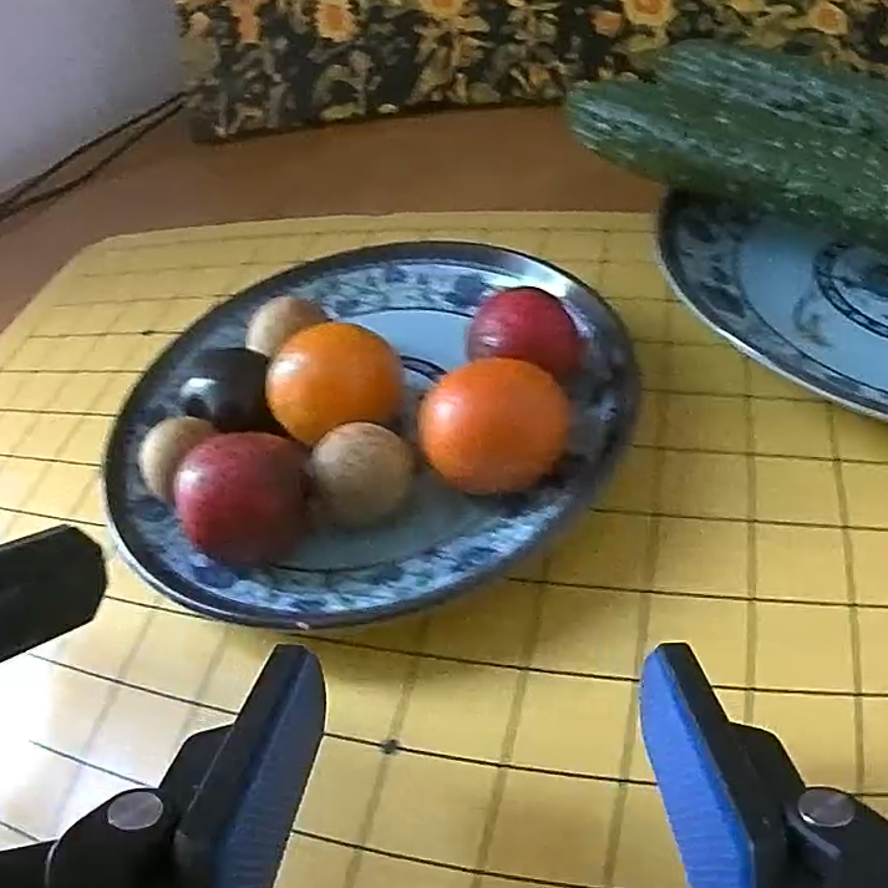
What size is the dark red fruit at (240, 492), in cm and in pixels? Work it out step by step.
True size ~ 3.0 cm
Opposite edges: (240, 432), (240, 566)
Size in pixels = 566 - 432 = 134 px
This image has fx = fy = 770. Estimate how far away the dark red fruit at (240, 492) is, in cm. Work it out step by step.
Depth = focal length * true size / size in pixels = 770 * 3.0 / 134 = 17.2 cm
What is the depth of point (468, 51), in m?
0.374
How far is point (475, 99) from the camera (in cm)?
38.6
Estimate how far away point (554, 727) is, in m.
0.147
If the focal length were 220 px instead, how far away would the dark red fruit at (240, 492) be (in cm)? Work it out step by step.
Depth = focal length * true size / size in pixels = 220 * 3.0 / 134 = 4.9 cm
